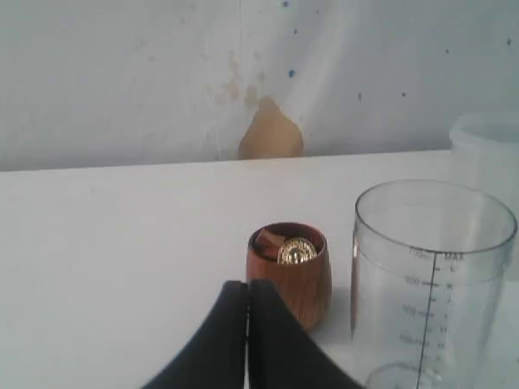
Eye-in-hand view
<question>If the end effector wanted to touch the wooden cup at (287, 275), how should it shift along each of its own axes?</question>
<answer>Measured from the fingertips in the tool frame, the wooden cup at (287, 275) lies 1.4 inches right, 4.4 inches down and 7.6 inches forward.</answer>
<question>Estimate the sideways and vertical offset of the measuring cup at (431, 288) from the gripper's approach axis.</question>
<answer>It's 4.0 inches right and 2.4 inches down in the gripper's frame.</answer>
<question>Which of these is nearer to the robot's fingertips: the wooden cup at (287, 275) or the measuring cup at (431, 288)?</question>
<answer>Closer one's the measuring cup.</answer>
